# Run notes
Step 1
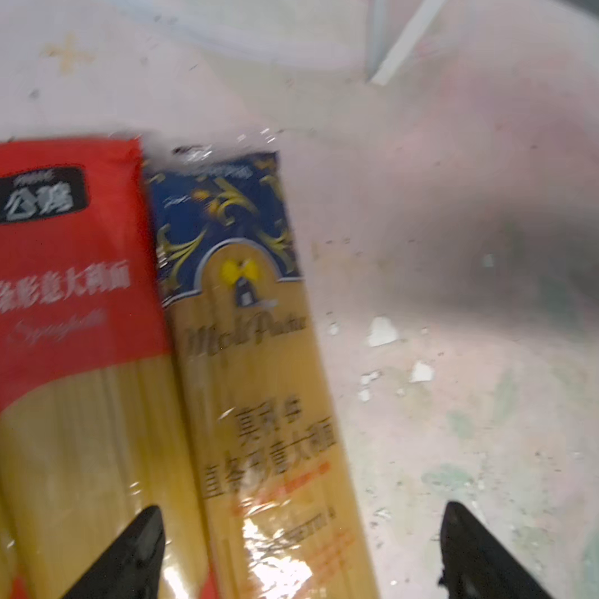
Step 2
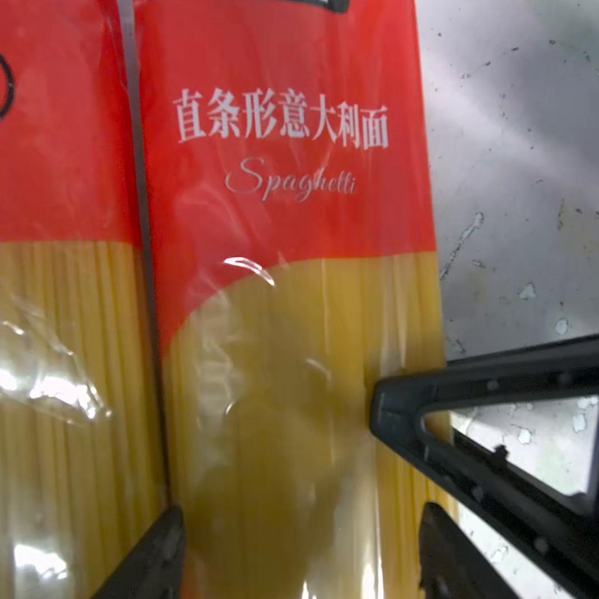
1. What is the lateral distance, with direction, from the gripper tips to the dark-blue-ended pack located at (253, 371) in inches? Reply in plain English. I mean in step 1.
Looks like 0.8 inches left.
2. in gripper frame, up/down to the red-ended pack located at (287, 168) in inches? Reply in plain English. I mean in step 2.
I'd say 2.9 inches up.
